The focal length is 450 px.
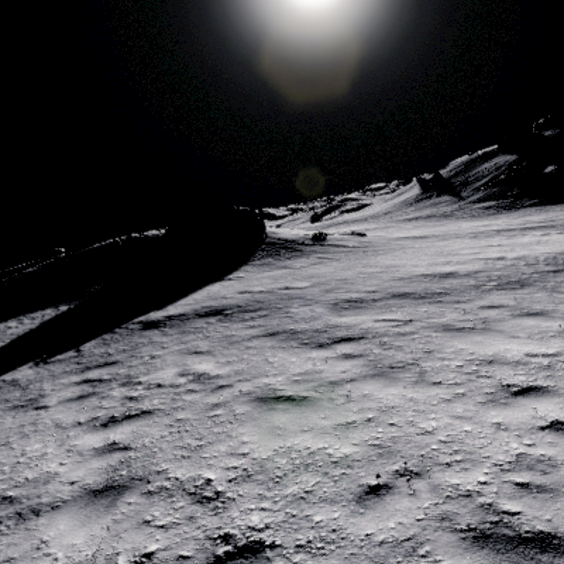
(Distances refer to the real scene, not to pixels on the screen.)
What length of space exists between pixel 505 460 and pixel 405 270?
513 inches

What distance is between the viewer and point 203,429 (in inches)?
261

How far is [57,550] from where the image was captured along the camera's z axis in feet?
15.5

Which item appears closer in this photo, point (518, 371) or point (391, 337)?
point (518, 371)

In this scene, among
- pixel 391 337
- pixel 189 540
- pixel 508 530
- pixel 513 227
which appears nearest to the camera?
pixel 508 530

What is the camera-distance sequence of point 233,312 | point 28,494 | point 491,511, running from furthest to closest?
1. point 233,312
2. point 28,494
3. point 491,511

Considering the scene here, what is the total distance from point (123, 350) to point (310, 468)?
866 cm

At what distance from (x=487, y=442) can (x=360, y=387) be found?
234 cm

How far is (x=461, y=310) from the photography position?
34.0 ft

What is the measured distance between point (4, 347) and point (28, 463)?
35.6 ft

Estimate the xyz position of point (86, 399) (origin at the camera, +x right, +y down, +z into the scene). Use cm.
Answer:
(-365, 218, 905)

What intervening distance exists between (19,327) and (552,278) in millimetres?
19147

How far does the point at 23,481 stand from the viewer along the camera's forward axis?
249 inches

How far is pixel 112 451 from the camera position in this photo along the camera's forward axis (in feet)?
21.6

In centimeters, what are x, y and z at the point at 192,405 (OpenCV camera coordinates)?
(-141, 195, 760)

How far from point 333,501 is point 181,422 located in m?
3.25

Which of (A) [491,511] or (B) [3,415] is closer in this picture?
(A) [491,511]

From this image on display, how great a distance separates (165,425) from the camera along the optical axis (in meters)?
7.07

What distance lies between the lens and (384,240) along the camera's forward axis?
30111mm

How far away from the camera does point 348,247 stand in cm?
2719

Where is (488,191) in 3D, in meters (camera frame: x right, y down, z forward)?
(26.08, -11.44, 54.28)

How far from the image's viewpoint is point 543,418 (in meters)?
5.17

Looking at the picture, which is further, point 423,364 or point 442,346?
point 442,346
